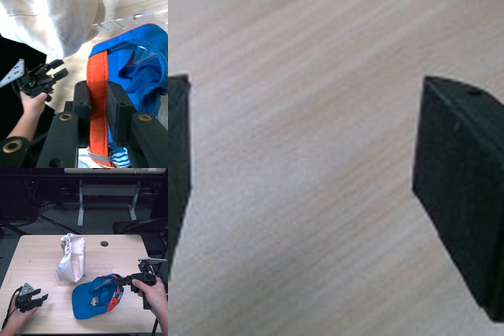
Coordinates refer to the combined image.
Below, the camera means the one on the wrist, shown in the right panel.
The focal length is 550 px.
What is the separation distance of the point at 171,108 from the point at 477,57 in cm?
11.6

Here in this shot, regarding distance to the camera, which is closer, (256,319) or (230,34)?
(256,319)

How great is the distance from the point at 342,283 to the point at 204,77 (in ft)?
0.232

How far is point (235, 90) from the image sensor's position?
0.521ft

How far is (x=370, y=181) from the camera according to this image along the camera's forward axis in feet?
0.503

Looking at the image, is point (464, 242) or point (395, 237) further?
point (395, 237)

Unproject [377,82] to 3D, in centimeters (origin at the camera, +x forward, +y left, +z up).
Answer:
(16.8, -1.2, 2.6)

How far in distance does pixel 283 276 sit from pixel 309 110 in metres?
0.049

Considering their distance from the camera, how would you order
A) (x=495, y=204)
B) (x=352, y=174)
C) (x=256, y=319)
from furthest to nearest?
(x=352, y=174) > (x=256, y=319) > (x=495, y=204)

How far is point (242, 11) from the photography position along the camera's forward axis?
172mm

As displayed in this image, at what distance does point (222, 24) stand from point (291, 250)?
76 millimetres

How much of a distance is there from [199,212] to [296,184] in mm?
27

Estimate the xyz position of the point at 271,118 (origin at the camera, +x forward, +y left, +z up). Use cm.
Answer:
(15.7, 1.9, 1.4)

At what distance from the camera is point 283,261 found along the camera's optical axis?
0.457 feet

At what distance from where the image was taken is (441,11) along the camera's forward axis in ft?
0.609

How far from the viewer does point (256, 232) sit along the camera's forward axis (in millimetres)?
141

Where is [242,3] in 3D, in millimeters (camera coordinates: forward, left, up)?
(174, 30, 53)

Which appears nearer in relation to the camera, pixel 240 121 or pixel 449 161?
pixel 449 161

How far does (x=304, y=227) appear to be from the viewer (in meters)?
0.144

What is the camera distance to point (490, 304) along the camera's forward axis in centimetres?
8.7

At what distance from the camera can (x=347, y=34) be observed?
175mm

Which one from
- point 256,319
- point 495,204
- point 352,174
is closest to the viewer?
point 495,204
